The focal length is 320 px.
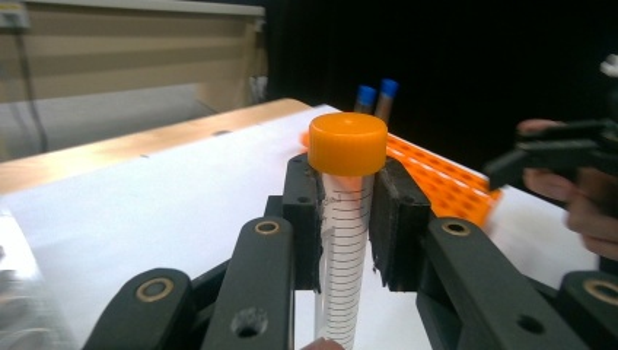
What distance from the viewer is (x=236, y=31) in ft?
5.622

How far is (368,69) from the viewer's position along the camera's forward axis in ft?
4.147

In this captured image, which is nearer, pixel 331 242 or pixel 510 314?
pixel 510 314

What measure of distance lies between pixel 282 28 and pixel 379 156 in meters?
1.458

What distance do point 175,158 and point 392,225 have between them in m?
0.398

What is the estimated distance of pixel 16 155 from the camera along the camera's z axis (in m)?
1.309

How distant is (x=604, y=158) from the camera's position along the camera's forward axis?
0.220 metres

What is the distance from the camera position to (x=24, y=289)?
0.540 ft

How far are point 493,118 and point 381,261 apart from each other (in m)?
1.044

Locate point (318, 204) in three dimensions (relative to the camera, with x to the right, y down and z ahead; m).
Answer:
(0.003, 0.008, 0.087)

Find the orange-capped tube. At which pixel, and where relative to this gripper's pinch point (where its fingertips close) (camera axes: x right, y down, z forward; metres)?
(346, 212), offset (0.002, 0.009, -0.015)

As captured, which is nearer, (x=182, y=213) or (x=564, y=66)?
(x=182, y=213)

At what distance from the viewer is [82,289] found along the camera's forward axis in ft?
0.803

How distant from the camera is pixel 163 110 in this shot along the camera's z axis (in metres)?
2.099

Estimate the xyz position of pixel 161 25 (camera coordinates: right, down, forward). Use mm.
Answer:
(-677, -685, 1440)

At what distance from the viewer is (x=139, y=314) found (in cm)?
5.2

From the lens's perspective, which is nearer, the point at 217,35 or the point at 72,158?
the point at 72,158

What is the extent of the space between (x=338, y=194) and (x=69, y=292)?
257 millimetres
